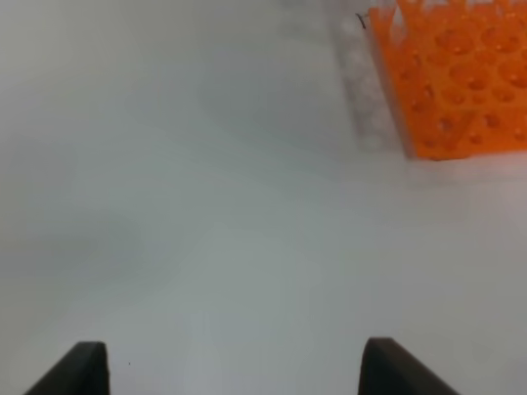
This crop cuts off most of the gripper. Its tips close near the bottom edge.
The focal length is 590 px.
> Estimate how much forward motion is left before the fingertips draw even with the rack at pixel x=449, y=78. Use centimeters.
34.3 centimeters.
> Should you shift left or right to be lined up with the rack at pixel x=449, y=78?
Right.
